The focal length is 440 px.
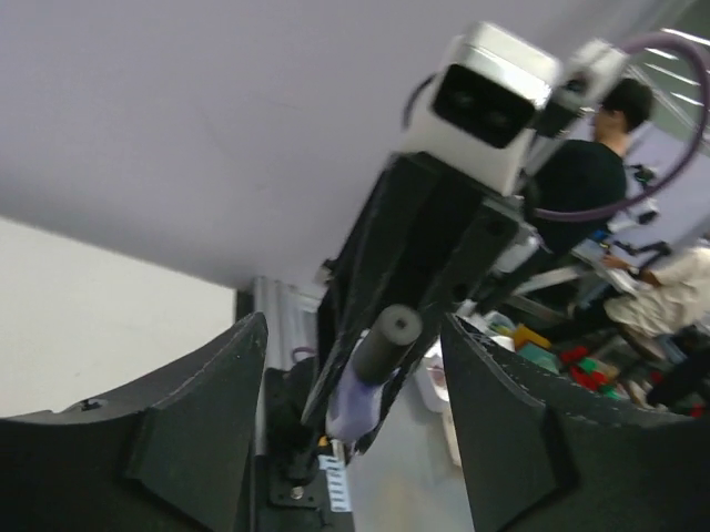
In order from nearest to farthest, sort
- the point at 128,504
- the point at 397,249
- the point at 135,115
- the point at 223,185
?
the point at 128,504
the point at 397,249
the point at 135,115
the point at 223,185

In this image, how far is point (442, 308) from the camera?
0.20 metres

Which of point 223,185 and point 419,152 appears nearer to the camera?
point 419,152

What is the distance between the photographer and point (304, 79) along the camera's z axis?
59.6 cm

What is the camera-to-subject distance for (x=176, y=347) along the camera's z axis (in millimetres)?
594

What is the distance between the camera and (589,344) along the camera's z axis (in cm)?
335.3

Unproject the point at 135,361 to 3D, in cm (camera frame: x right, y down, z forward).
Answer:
(-27.9, 11.2, 54.4)

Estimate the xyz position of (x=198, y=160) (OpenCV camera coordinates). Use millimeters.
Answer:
(-236, -167, 641)

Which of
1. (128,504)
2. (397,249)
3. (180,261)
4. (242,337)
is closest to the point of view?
(128,504)

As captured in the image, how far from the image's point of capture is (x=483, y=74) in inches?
6.75

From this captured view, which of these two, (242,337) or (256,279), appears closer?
(242,337)

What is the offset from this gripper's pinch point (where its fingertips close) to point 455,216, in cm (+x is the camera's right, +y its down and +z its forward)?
(5.0, -4.5, 6.5)

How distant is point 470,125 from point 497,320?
2.91m

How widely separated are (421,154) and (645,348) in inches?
117.80

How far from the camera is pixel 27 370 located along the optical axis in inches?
18.33

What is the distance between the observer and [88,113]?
57.3cm

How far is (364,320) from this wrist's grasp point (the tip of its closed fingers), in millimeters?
51

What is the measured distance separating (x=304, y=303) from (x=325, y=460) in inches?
12.13

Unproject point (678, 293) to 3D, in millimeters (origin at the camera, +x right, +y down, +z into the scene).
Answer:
(1864, 117, 2501)

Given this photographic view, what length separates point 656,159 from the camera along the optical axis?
3055 mm

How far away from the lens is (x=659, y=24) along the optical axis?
606 millimetres

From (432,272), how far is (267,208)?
53.5 centimetres

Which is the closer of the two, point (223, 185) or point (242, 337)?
point (242, 337)

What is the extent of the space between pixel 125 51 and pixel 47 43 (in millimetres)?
87

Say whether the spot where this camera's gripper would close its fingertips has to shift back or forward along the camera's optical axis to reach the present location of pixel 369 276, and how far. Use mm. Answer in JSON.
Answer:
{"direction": "forward", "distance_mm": 53}

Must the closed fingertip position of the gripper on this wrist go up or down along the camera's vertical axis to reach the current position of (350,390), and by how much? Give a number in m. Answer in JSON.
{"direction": "down", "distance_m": 0.029}

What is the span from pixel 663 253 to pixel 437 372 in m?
2.69
